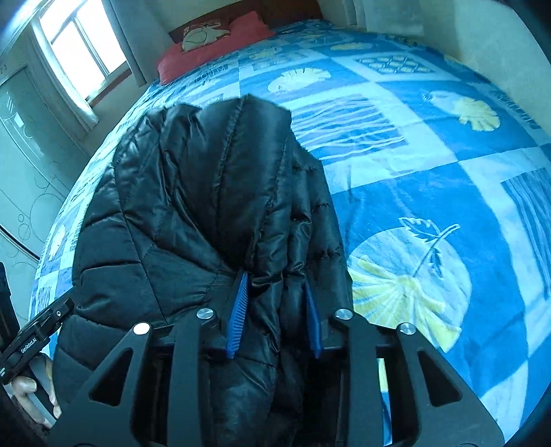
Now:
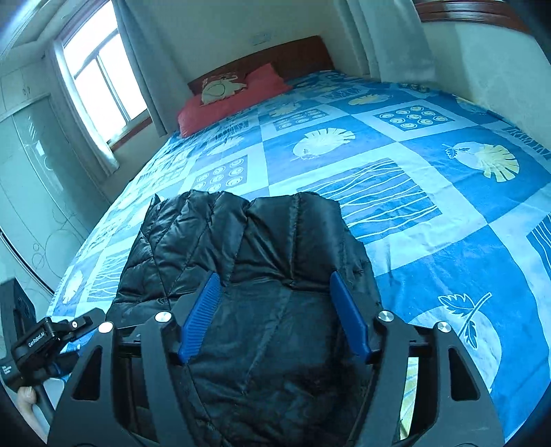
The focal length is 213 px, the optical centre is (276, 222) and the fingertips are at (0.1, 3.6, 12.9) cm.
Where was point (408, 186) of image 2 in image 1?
[376, 118]
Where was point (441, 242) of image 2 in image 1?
[406, 169]
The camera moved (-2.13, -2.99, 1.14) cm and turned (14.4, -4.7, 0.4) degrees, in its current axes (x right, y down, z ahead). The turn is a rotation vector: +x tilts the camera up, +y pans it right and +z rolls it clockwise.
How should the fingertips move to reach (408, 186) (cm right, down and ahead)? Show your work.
Same point in image 1: (376, 118)
Lens distortion: too large to triangulate
Depth by eye: about 23.5 cm
Right of the camera: about 17.2 cm
Down from the camera: about -4.6 cm
From the fingertips = (right, down, depth) - fingertips = (17.2, -4.6, 23.5) - (0.1, 3.6, 12.9) = (17.1, -8.2, 10.6) cm
Is that point where the fingertips would close? no
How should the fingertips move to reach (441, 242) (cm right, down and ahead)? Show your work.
Same point in image 1: (406, 169)
Lens distortion: too large to triangulate
Depth by eye: about 16.5 cm
Right of the camera: about 16.6 cm
Down from the camera: about 2.1 cm
From the fingertips = (right, down, depth) - fingertips = (16.6, 2.1, 16.5) - (0.1, 3.6, 12.9) = (16.5, -1.5, 3.6) cm
Is that point where the fingertips would close? no
